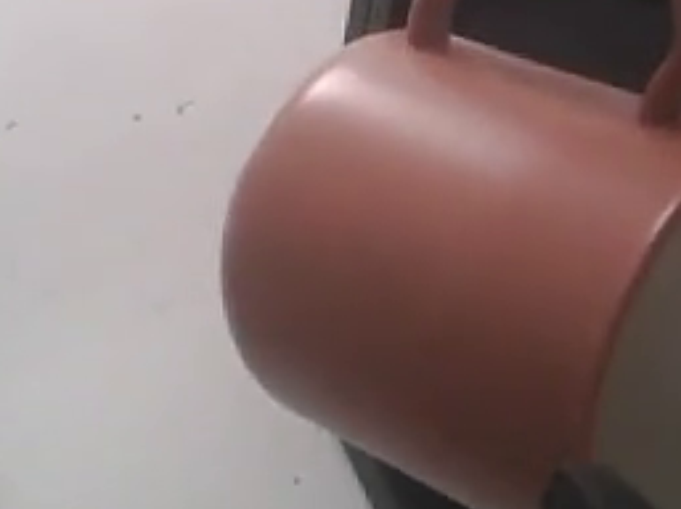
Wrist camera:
Pick the nearer of the spot at (67, 253) and the mug at (486, 287). The mug at (486, 287) is closest.
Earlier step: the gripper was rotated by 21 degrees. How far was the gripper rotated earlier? The gripper was rotated by 21 degrees.
Estimate how far from the lens the spot at (17, 489) is. Approximately 44 centimetres.
What's the distance to the spot at (282, 372) from the camera position? The spot at (282, 372) sits about 26 centimetres away.
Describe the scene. A reddish-pink mug lies tilted across the view, with its handle at the top and its pale interior at the right. Behind it are a dark object and a plain white surface with a few small dark specks.
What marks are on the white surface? A few small dark specks
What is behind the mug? A dark object and a white surface
